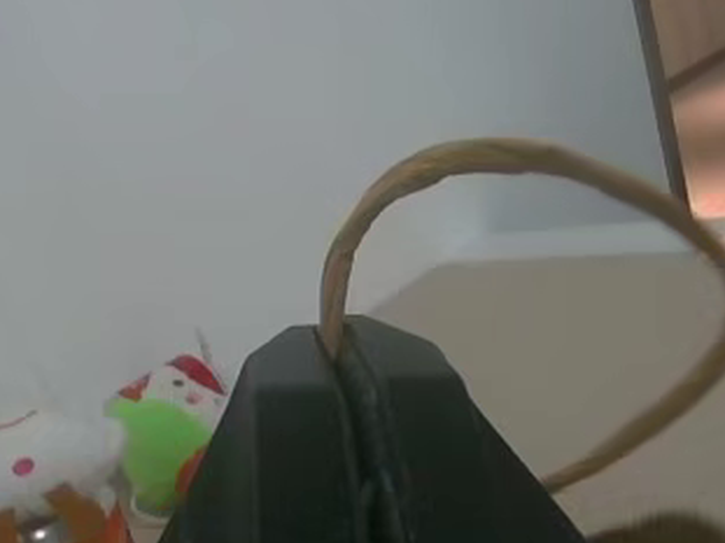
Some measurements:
### Depth-wise, the spot at pixel (355,534) or the spot at pixel (189,47): which comes first?
The spot at pixel (355,534).

### From the viewpoint of this shot, is the spot at pixel (383,402) under 5 cm away?
No.

### ok so the spot at pixel (327,443) and the spot at pixel (257,66), which one is further away from the camera in this shot
The spot at pixel (257,66).

### What distance separates the spot at pixel (224,455) from the camera? Report lengths in cm.
Roughly 7.1 cm.

